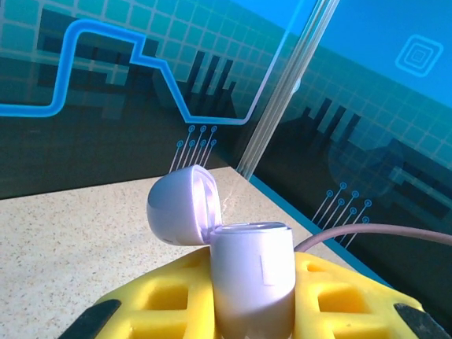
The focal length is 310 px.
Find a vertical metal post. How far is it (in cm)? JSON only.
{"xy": [250, 165], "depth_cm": 92.3}
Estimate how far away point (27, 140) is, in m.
0.446
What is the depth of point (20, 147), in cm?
44.4
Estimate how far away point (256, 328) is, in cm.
6.5
